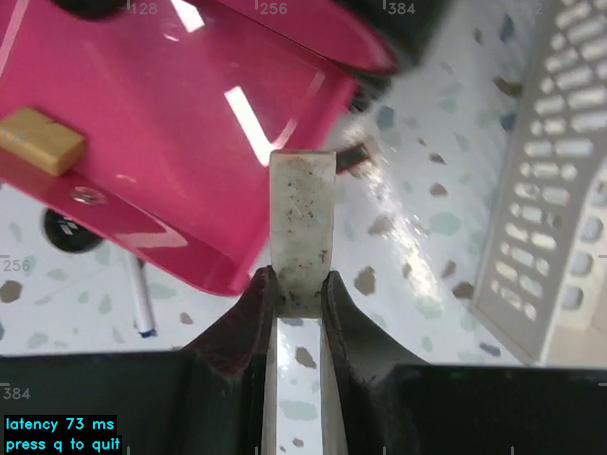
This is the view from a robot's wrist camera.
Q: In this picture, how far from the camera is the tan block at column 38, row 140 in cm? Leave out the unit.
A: 20.0
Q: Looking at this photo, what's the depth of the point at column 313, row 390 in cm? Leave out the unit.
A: 30.4
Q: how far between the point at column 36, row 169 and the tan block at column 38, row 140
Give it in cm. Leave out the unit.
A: 1.4
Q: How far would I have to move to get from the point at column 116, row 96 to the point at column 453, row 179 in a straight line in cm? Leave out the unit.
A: 20.4
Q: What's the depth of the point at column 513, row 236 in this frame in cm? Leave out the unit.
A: 25.1
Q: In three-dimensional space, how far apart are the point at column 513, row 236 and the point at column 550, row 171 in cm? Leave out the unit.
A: 4.4
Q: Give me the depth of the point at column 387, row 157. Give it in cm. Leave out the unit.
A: 27.7
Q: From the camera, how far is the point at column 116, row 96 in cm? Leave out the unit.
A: 20.8
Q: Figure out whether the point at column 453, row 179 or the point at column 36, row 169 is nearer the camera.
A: point at column 36, row 169
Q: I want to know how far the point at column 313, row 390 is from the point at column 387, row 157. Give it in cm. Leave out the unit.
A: 16.9
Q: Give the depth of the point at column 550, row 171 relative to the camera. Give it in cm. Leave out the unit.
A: 22.5
